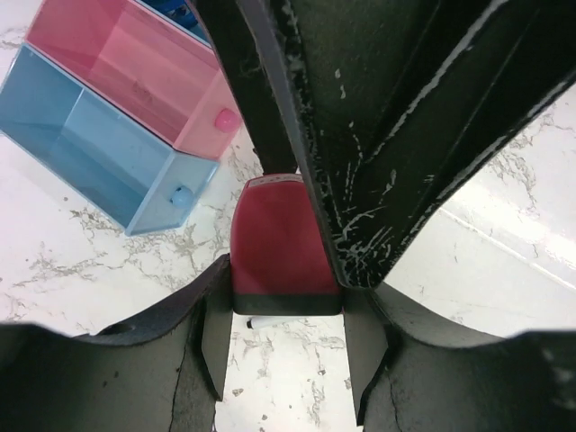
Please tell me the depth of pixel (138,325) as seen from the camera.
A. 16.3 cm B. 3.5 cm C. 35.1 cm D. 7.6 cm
D. 7.6 cm
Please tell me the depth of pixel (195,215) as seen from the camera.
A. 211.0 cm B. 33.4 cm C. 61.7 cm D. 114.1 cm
B. 33.4 cm
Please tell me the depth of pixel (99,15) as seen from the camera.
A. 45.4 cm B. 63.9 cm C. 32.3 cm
C. 32.3 cm
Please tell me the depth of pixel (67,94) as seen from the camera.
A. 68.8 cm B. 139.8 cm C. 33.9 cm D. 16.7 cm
C. 33.9 cm
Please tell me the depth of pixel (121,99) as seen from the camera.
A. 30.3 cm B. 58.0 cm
A. 30.3 cm
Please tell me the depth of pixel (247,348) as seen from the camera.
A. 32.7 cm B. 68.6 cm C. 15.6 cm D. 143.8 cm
A. 32.7 cm
